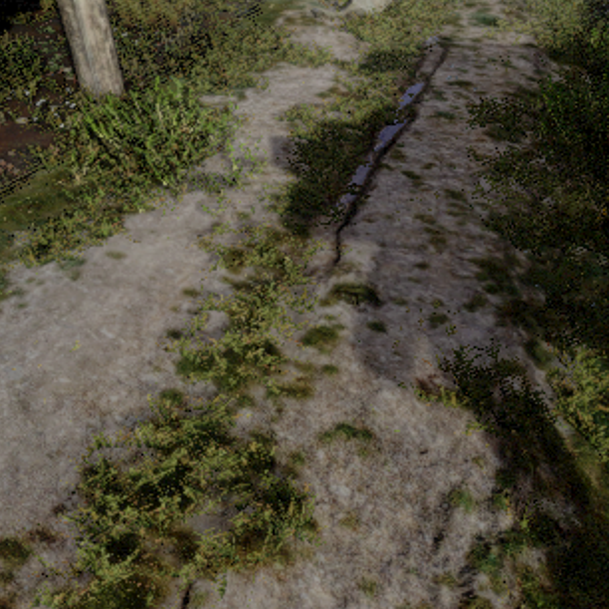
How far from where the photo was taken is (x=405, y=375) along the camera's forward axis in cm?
392

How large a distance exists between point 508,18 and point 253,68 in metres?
4.13

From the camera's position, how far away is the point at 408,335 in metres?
4.16

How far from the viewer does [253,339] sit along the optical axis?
4091 mm

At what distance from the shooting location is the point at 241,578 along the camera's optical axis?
3132 mm

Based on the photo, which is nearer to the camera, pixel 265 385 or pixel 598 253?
pixel 265 385

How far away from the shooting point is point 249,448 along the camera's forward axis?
3.61 m

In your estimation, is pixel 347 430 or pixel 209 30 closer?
pixel 347 430

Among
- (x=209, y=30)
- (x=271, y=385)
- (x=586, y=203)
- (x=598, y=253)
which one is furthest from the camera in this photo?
(x=209, y=30)

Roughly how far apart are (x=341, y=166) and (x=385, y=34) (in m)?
3.15

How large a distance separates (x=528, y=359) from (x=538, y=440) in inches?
25.6

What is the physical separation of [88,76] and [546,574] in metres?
6.08

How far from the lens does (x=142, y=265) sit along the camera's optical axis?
4576 mm

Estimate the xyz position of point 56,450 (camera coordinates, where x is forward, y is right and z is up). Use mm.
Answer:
(3580, -1228, -703)

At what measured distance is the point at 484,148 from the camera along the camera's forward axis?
588 cm

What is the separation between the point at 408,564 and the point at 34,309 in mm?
2711

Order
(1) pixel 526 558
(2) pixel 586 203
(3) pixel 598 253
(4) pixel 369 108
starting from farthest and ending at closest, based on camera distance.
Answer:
(4) pixel 369 108 > (2) pixel 586 203 > (3) pixel 598 253 > (1) pixel 526 558

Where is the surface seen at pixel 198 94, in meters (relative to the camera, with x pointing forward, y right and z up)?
(6.62, -1.10, 2.23)

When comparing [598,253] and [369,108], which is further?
[369,108]

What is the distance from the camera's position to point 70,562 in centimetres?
320

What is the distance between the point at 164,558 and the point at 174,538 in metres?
0.09

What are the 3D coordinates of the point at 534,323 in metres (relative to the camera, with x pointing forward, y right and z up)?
(4.23, 1.57, -0.12)

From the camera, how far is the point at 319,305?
4393 millimetres
